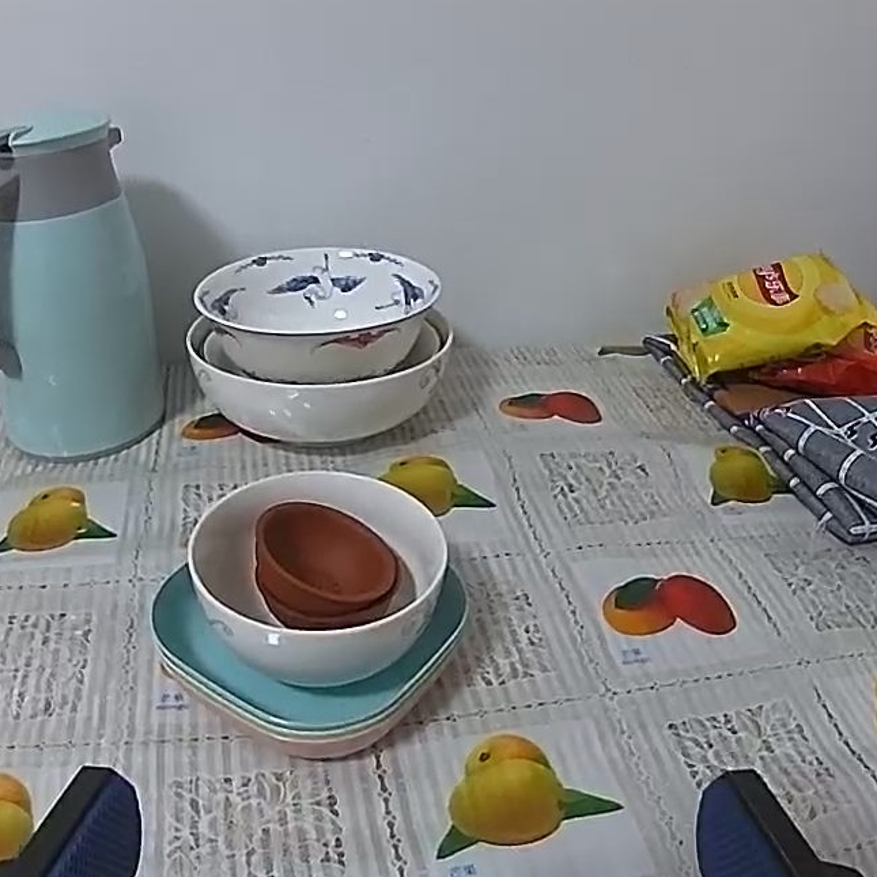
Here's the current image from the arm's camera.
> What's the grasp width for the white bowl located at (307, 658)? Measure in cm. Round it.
12
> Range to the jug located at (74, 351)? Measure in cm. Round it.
53
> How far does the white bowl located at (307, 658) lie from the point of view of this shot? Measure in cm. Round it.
35
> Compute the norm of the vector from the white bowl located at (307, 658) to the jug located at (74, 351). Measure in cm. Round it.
31
